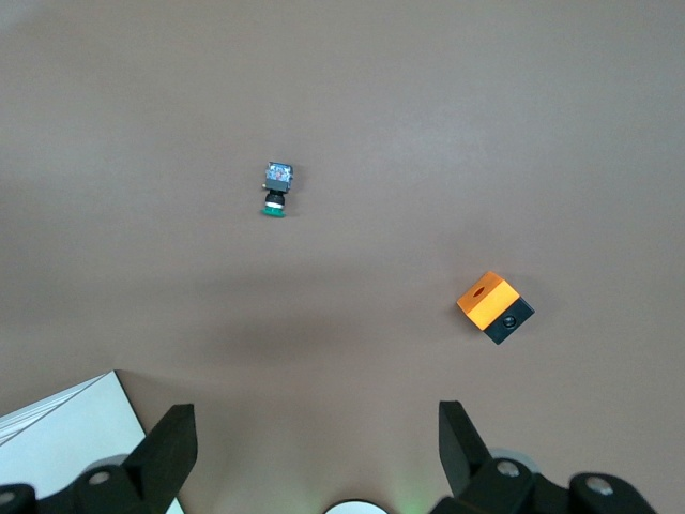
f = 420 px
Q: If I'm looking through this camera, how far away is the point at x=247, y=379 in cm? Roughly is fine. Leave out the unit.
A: 69
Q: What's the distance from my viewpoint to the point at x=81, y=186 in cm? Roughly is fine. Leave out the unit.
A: 66
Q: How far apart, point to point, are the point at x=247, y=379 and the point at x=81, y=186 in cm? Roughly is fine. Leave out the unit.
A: 41
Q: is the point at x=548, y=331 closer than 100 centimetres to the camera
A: yes
